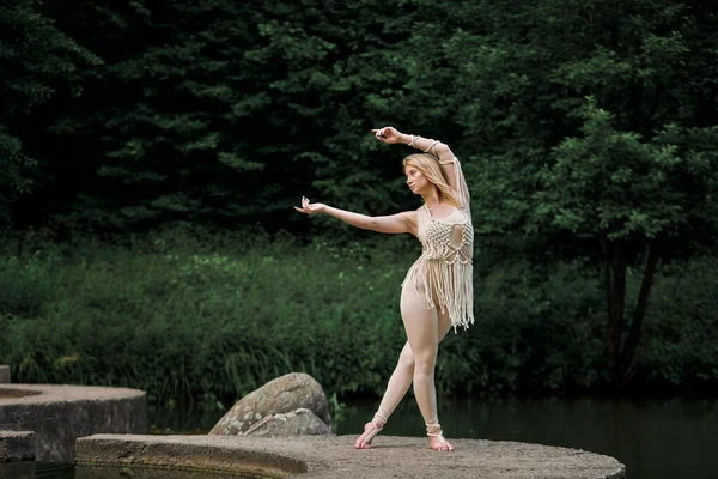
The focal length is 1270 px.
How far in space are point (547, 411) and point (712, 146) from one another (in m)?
4.65

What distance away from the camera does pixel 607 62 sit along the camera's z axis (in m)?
17.8

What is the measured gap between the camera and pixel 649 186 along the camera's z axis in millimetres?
17750

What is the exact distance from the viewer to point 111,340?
17.4 meters

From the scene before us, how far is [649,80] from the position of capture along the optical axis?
18359 mm

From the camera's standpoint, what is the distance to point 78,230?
24.8 meters

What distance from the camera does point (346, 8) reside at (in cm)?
2828

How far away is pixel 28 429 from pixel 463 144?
15.0 metres

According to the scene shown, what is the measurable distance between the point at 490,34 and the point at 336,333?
18.5 feet

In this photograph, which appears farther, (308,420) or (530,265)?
(530,265)

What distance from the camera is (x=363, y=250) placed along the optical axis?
24.1 meters

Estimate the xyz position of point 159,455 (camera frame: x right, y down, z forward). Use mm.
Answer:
(-1404, 1522, 8977)

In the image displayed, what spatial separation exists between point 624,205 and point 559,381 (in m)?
3.01

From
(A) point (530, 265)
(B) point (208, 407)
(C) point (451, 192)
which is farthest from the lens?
(A) point (530, 265)

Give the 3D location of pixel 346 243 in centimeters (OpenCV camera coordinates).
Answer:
(-25, 8, 2527)

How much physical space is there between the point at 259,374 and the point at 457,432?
3952 mm

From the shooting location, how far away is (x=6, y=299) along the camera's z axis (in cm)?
1852

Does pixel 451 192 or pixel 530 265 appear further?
pixel 530 265

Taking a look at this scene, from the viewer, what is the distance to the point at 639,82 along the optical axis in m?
18.9

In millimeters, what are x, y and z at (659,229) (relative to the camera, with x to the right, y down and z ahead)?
(4174, -141, 17672)

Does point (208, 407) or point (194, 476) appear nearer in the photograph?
point (194, 476)

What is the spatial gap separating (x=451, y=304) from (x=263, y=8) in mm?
19908

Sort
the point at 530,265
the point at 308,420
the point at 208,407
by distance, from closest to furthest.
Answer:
the point at 308,420 < the point at 208,407 < the point at 530,265
